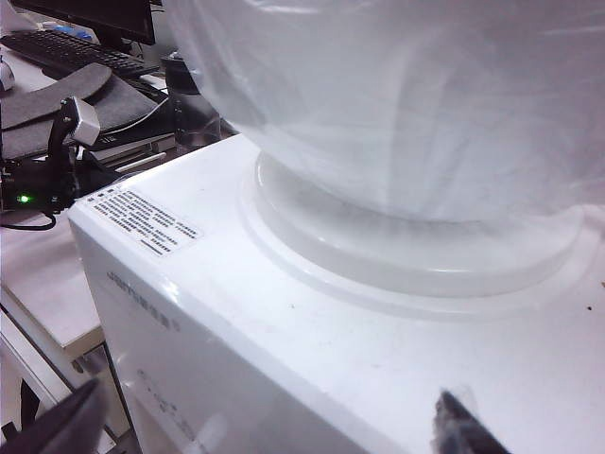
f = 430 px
closest between the surface at x=592, y=263 and the surface at x=317, y=429:
The surface at x=317, y=429
the surface at x=521, y=150 z-depth:
14 cm
the surface at x=239, y=124 camera distance:
19 cm
